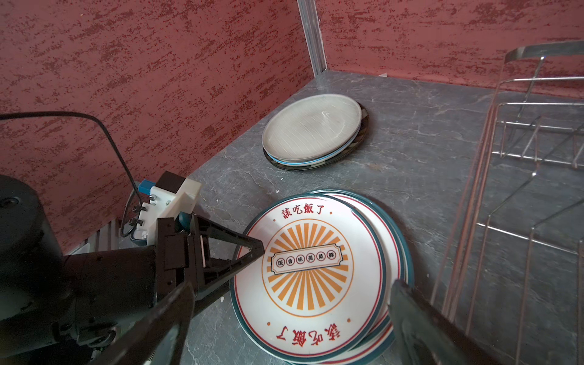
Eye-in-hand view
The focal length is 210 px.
Input: Rotating the image by a full turn, which half holds the dish rack at 508,290, right or left?
Output: Right.
Input: If the image were flipped top to bottom before planning, on which side, left or right, would the dish rack at 508,290 appear?
Output: Right.
